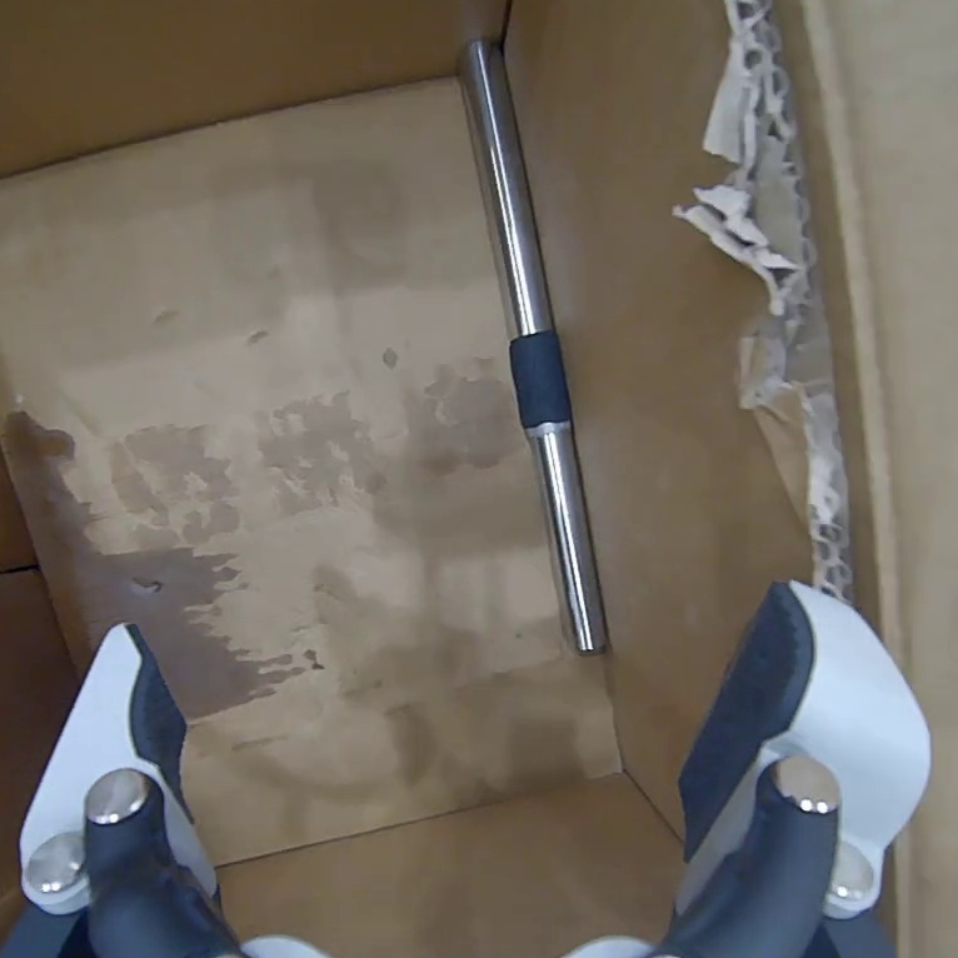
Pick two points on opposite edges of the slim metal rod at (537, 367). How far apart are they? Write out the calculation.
True size ≈ 23.3 cm
Endpoints: (478, 40), (589, 653)
Size in pixels = √((589 - 478)² + (653 - 40)²) = 623 px
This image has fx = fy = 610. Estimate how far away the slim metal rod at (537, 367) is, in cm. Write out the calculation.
Distance = focal length · true size / size in pixels = 610 · 23.3 / 623 = 22.8 cm
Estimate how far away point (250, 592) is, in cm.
24.3
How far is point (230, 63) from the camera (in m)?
0.186
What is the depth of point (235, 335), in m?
0.226
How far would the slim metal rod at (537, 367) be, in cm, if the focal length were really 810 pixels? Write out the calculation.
Distance = focal length · true size / size in pixels = 810 · 23.3 / 623 = 30.3 cm
